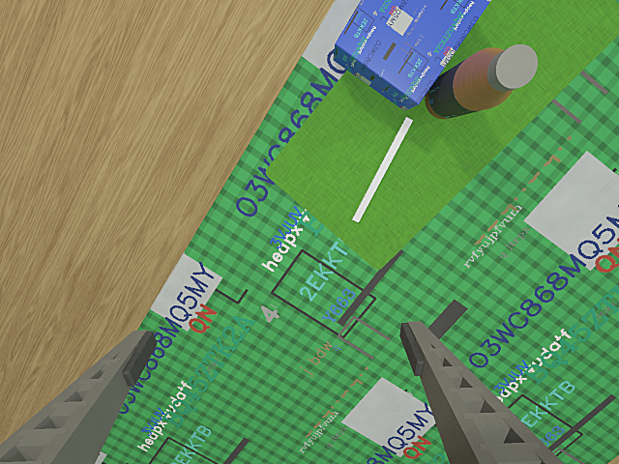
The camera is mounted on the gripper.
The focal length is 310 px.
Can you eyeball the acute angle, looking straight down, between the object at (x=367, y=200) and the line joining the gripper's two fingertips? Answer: 63 degrees
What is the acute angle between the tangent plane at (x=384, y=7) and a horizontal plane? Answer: 0 degrees
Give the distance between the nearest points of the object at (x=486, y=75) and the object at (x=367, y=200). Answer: 21mm
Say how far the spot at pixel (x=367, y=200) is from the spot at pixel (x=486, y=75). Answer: 182mm
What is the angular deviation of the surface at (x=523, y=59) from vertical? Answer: 90 degrees
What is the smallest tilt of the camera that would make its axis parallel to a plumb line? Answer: 15 degrees
